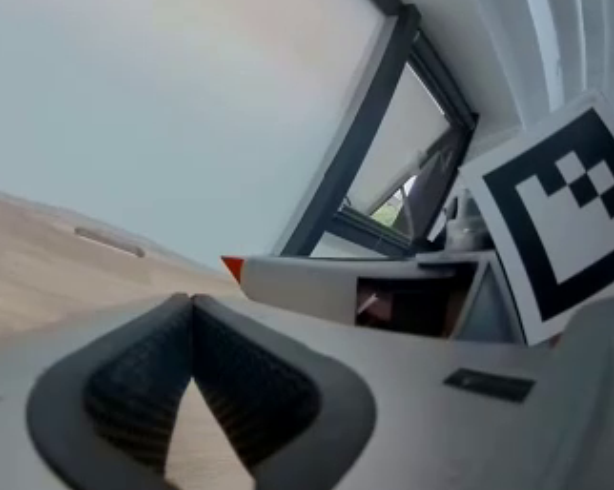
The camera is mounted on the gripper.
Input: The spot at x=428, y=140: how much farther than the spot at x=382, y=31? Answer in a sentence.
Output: In this image, the spot at x=428, y=140 is behind the spot at x=382, y=31 by roughly 2.3 feet.
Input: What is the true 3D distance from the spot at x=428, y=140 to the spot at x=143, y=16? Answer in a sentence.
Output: The distance from the spot at x=428, y=140 to the spot at x=143, y=16 is 5.4 feet.
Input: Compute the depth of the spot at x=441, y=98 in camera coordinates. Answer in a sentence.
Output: The distance from the camera to the spot at x=441, y=98 comes out to 4.7 feet.
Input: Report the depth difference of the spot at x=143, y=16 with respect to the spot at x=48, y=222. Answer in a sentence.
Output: With the spot at x=48, y=222 set to zero depth, the spot at x=143, y=16 sits at 0.6 feet.
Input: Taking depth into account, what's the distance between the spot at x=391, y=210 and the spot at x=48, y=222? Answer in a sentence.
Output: As the crow flies, the spot at x=391, y=210 to the spot at x=48, y=222 is 6.0 feet.
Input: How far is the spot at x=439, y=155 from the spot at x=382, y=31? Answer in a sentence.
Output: Going straight from the spot at x=439, y=155 to the spot at x=382, y=31 covers 3.0 feet.
